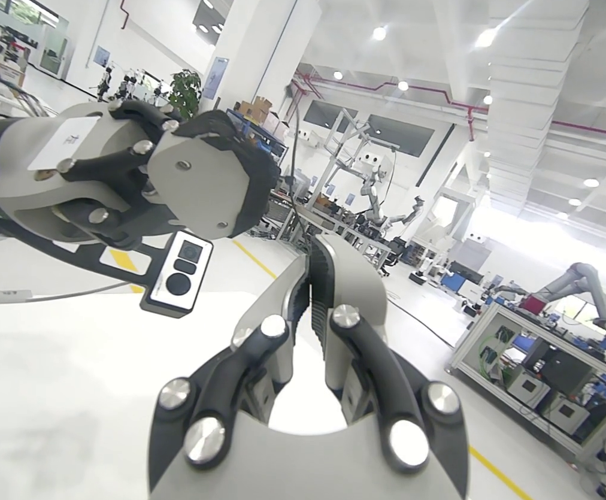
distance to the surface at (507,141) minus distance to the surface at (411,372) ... 182.2 inches
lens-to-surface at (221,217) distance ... 5.5 inches
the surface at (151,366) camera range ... 15.6 inches
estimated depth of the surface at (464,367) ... 109.9 inches
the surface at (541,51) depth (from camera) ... 129.5 inches
